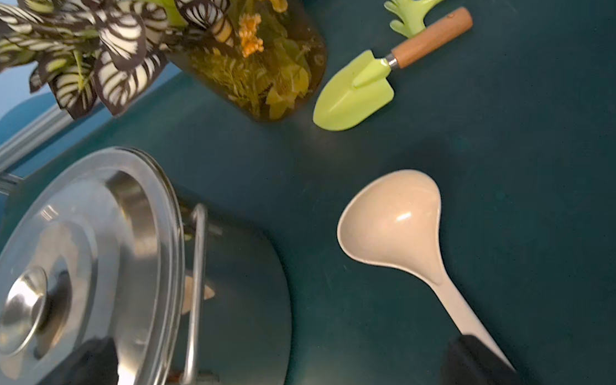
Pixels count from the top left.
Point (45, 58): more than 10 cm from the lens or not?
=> Yes.
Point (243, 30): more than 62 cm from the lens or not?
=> No.
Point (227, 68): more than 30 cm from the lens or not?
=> Yes.
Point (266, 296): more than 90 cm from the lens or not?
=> No.
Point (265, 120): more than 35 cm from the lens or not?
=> Yes.
